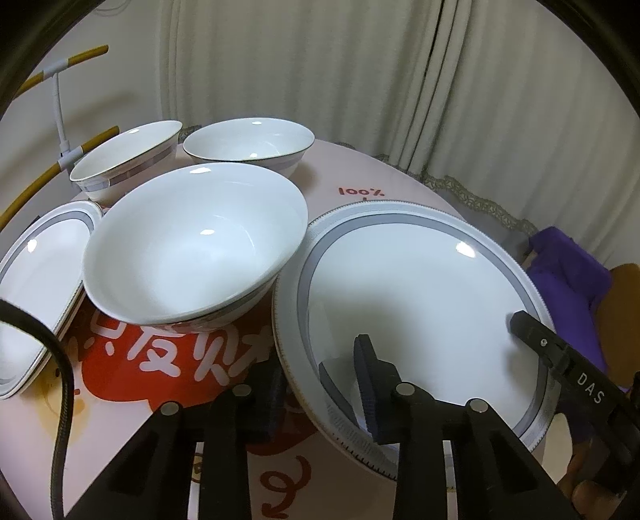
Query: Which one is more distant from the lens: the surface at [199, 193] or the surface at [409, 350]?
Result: the surface at [199, 193]
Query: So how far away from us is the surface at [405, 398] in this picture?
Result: 6.9 centimetres
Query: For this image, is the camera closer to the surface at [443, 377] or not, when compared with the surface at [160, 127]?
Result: yes
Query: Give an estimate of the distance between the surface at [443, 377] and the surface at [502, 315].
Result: 7.4 centimetres
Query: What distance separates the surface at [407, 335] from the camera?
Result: 15.6 centimetres
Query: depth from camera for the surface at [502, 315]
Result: 15.7 centimetres
